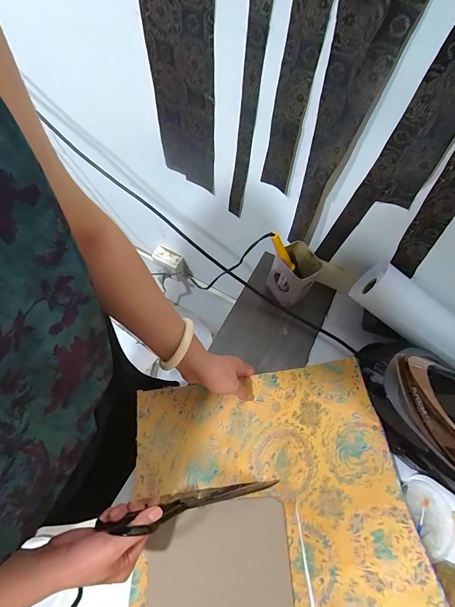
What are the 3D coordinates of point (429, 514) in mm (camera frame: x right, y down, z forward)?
(322, 336, 505)

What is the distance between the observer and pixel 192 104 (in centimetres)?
48.4

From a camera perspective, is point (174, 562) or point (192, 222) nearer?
point (174, 562)

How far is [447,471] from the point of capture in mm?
487

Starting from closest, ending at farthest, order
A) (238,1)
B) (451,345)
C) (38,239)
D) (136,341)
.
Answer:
(38,239) < (238,1) < (451,345) < (136,341)

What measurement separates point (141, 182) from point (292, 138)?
0.383m

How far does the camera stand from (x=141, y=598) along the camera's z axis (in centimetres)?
43.8

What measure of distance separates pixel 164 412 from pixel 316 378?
0.880 feet

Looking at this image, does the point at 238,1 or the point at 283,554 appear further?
the point at 283,554

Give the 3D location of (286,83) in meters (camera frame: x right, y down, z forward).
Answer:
(0.074, -0.276, 0.399)

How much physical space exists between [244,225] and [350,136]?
0.280 meters

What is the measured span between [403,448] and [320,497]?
15.8 centimetres

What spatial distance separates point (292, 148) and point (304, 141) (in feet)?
0.064

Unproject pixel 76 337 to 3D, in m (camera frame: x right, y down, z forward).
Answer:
(-0.127, 0.028, 0.268)

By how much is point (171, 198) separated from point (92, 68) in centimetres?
25.9

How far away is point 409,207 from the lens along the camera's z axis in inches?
18.23

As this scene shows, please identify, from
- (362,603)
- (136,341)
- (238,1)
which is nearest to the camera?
(238,1)

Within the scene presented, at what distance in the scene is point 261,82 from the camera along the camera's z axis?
1.330 feet

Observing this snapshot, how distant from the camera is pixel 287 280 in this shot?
576 mm

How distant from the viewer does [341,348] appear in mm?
597

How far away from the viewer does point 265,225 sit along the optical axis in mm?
635

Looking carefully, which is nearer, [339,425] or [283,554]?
[283,554]

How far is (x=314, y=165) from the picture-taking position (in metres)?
0.477
